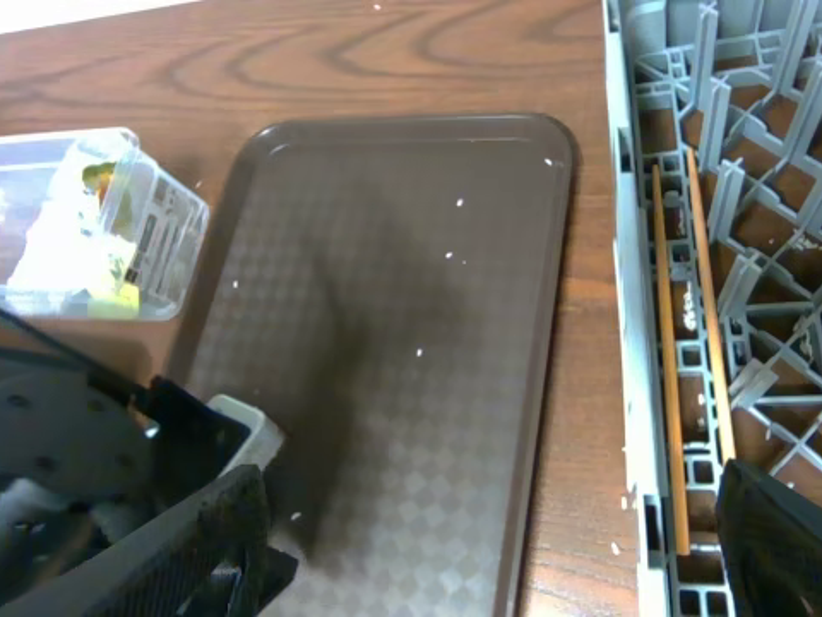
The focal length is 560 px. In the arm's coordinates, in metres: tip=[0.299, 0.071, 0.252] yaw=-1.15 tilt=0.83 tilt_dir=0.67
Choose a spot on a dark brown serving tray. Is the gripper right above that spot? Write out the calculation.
Dark brown serving tray: at (367, 323)
Spot straight below the gripper: (611, 516)
Gap right in the image ≈ -0.167 m
Gap up in the image ≈ 0.134 m
Image right, in the arm's axes = (cos(yaw), sin(yaw)) = (cos(-1.15), sin(-1.15)) = (0.408, -0.913)
Image up, in the arm's axes = (-sin(yaw), cos(yaw)) = (0.913, 0.408)
Move = gap right * image right + gap up * image up = -0.167 * (0.408, -0.913) + 0.134 * (0.913, 0.408) = (0.054, 0.207) m
Target = tip + move = (0.299, 0.071) + (0.054, 0.207) = (0.353, 0.278) m
Length of the move = sqrt(0.054^2 + 0.207^2) = 0.214 m
Lined up (within 0.02 m)? 0.214 >= 0.02, so no
